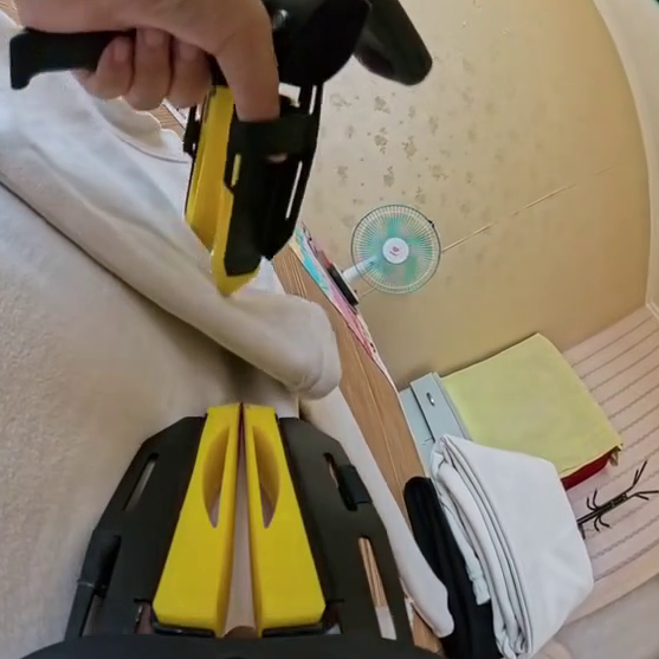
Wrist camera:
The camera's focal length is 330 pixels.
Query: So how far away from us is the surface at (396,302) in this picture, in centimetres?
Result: I'd say 190.7 cm.
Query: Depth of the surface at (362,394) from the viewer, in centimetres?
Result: Somewhere near 63.9 cm.
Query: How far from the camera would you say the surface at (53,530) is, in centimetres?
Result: 5.4 cm from the camera.
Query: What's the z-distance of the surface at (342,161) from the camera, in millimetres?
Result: It's roughly 1458 mm from the lens.
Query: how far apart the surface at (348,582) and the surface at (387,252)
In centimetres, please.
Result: 142.9 cm
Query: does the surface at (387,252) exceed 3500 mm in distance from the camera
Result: no
